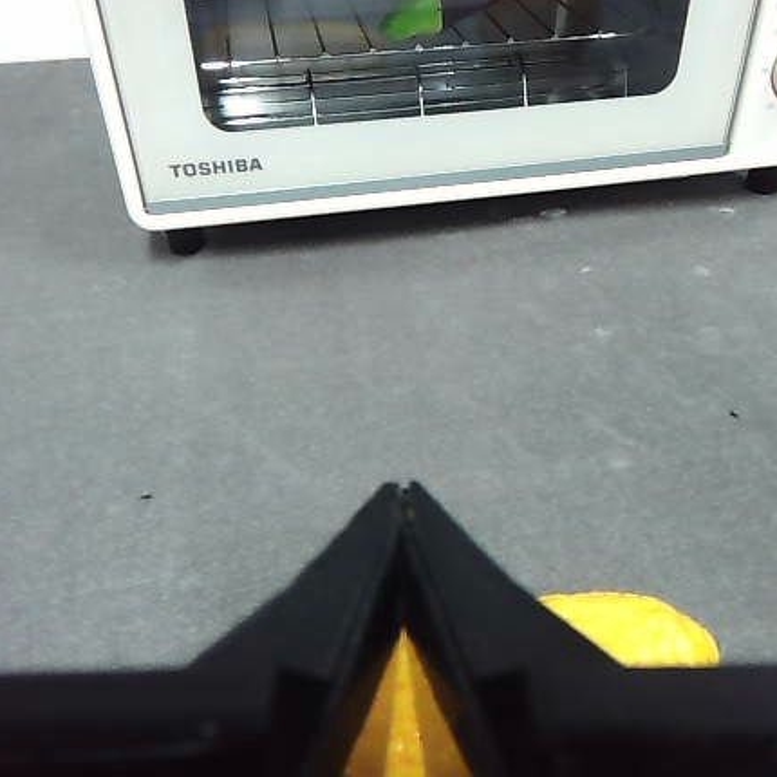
**Question:** Up or down from the gripper's aim in the wrist cam: how far to the oven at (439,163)?
**Answer:** That's 1.4 centimetres up, gripper frame.

**Question:** Would the gripper still be short of the oven after advancing 20 centimetres in the direction it points? Reply YES or NO.
**Answer:** YES

**Question:** left or right for the oven
**Answer:** Hmm, right.

